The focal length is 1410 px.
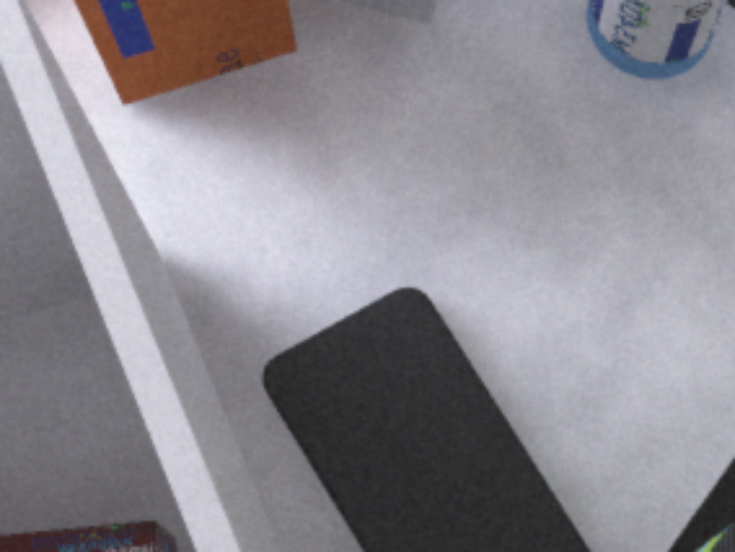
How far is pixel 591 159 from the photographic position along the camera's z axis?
0.594 meters

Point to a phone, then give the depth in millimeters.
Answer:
[436,488], 543 millimeters

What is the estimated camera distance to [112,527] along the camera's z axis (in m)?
0.504

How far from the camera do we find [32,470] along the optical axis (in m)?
0.558

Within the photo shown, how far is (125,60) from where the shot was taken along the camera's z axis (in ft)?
1.892

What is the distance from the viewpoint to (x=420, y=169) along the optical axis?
1.953ft

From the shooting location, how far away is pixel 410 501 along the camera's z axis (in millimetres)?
542

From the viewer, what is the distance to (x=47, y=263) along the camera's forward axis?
541mm

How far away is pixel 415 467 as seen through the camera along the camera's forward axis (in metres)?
0.546
